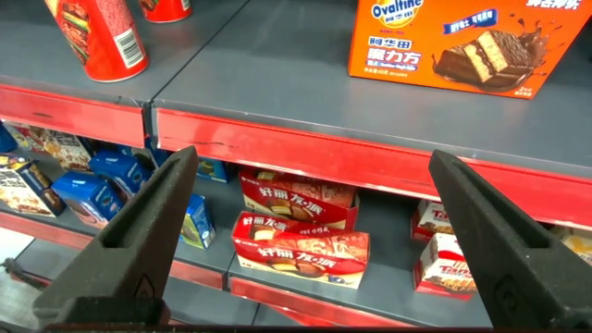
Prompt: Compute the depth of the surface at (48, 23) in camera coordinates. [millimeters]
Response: About 425 mm.

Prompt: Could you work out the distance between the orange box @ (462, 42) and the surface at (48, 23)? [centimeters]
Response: Estimated: 52.7 cm.

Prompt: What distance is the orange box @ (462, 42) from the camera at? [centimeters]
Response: That's 26.7 cm.

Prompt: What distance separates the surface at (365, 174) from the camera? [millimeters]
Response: Estimated at 269 mm.

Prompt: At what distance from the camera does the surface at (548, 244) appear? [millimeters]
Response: 77 mm.

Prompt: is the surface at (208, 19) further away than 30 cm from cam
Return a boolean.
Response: true

